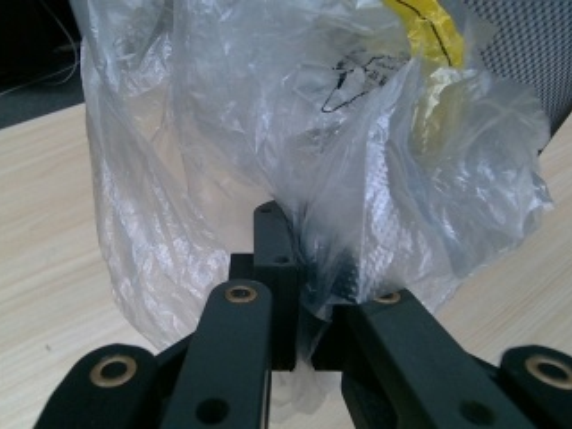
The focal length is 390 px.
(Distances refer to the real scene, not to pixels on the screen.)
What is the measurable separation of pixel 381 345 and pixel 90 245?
0.962 ft

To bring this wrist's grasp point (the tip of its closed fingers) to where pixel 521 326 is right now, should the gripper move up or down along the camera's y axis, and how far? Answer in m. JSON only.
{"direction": "down", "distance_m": 0.066}

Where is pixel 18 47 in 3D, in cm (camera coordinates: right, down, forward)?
(-109.4, -68.5, 149.6)

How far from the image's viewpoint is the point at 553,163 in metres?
0.387

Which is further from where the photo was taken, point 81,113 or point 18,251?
point 81,113

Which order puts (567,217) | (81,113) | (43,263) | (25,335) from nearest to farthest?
(25,335) < (43,263) < (567,217) < (81,113)

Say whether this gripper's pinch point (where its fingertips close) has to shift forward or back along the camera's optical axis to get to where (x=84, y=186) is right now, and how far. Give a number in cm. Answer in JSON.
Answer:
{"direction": "forward", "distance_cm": 23.2}

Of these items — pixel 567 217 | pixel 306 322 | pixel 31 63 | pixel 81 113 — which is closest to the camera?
pixel 306 322

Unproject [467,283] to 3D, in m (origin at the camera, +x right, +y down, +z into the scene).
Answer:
(0.129, 0.049, 0.288)

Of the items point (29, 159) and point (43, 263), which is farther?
point (29, 159)

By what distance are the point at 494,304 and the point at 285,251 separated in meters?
0.247

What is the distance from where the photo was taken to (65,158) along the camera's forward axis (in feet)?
1.228

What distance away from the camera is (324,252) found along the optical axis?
8.4 centimetres

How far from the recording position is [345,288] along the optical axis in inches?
3.06

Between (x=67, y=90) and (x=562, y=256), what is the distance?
188.1 cm

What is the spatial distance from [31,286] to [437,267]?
29.2cm

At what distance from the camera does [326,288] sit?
0.082 metres

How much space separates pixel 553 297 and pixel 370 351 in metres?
0.278

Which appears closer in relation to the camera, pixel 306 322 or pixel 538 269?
pixel 306 322

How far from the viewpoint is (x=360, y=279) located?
76 millimetres

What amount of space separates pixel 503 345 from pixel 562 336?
4.1cm

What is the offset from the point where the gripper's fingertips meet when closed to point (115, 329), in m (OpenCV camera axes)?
(-0.116, 0.070, 0.138)

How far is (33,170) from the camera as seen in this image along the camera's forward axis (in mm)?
361

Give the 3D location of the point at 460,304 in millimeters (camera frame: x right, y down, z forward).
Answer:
(119, 62, 276)

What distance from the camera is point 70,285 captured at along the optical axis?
274 millimetres

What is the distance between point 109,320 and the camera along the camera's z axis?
0.840 feet

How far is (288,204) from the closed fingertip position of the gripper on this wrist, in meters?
0.018
